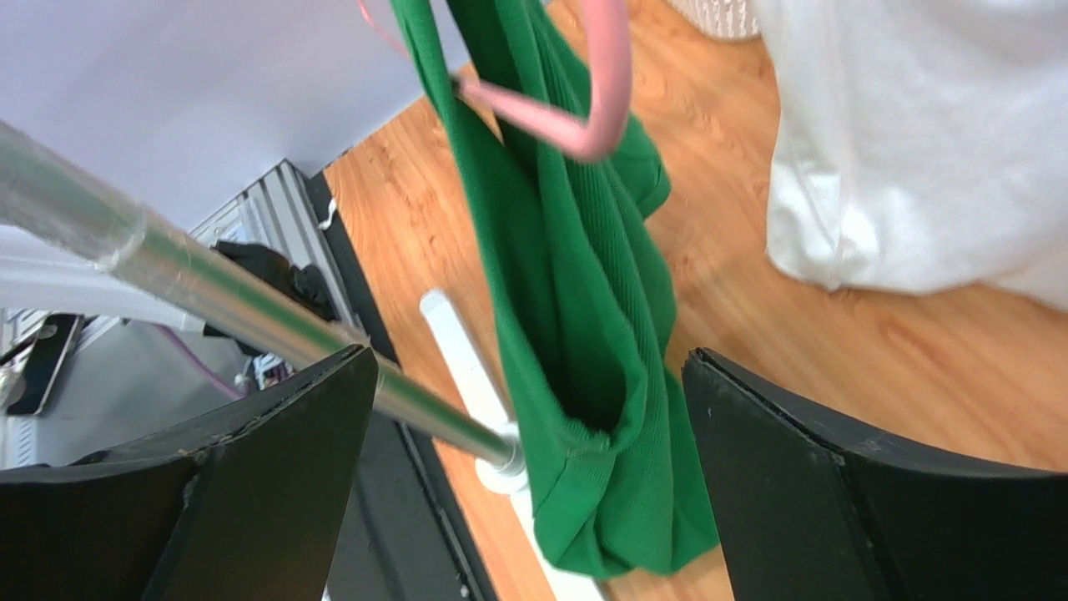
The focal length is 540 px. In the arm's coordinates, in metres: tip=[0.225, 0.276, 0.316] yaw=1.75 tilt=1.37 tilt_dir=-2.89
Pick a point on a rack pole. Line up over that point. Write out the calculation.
Rack pole: at (57, 201)
Going straight down, the gripper lands at: (668, 494)
Offset right in the picture ≈ -0.098 m
Offset up in the picture ≈ 0.030 m
Picture right, in the arm's axes = (cos(yaw), sin(yaw)) = (cos(1.75), sin(1.75)) = (-0.178, 0.984)
Picture up, in the arm's axes = (-sin(yaw), cos(yaw)) = (-0.984, -0.178)
Move = offset right · picture right + offset up · picture up = -0.098 · (-0.178, 0.984) + 0.030 · (-0.984, -0.178) = (-0.012, -0.102) m
Target = tip + move = (0.225, 0.276) + (-0.012, -0.102) = (0.213, 0.174) m
Distance to move = √((-0.012)² + (-0.102)²) = 0.103 m
Lined up already (within 0.02 m)? 0.103 ≥ 0.02, so no
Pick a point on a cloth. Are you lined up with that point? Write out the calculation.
Cloth: at (918, 207)
Going straight down, the gripper lands at: (668, 494)
Offset right in the picture ≈ 0.186 m
Offset up in the picture ≈ 0.154 m
Picture right, in the arm's axes = (cos(yaw), sin(yaw)) = (cos(1.75), sin(1.75)) = (-0.178, 0.984)
Picture up, in the arm's axes = (-sin(yaw), cos(yaw)) = (-0.984, -0.178)
Move = offset right · picture right + offset up · picture up = 0.186 · (-0.178, 0.984) + 0.154 · (-0.984, -0.178) = (-0.185, 0.156) m
Target = tip + move = (0.225, 0.276) + (-0.185, 0.156) = (0.040, 0.432) m
Distance to move = √((-0.185)² + 0.156²) = 0.242 m
Lined up (within 0.02 m)? 0.242 ≥ 0.02, so no
